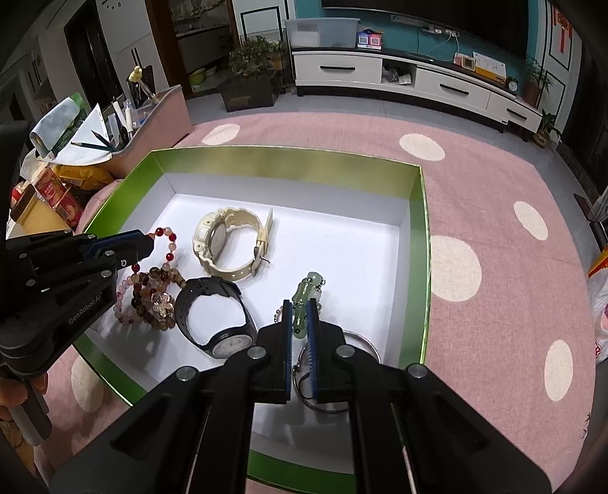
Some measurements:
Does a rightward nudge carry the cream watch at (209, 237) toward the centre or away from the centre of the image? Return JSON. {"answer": "toward the centre"}
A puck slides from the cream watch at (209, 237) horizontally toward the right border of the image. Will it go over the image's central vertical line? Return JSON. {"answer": "yes"}
